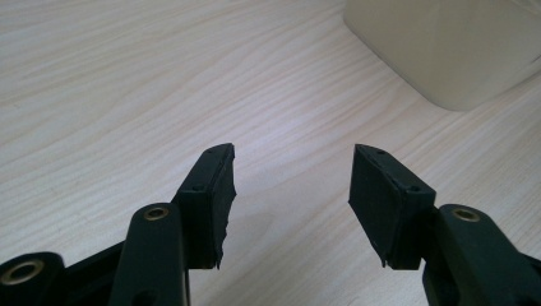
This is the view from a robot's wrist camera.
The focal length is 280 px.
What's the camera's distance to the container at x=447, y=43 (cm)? In camera coordinates, the container at x=447, y=43 has a depth of 17.7cm.
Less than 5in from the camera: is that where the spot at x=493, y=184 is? no
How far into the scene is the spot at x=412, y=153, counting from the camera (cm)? Measured from the camera, the spot at x=412, y=153 is 18.5cm away.
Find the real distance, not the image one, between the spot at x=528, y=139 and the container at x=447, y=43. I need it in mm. Straight-line distance, the spot at x=528, y=139 to the container at x=447, y=43: 95mm.
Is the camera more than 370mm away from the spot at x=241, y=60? no
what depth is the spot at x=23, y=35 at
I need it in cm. The camera is separated from the spot at x=23, y=35 by 22.5cm.
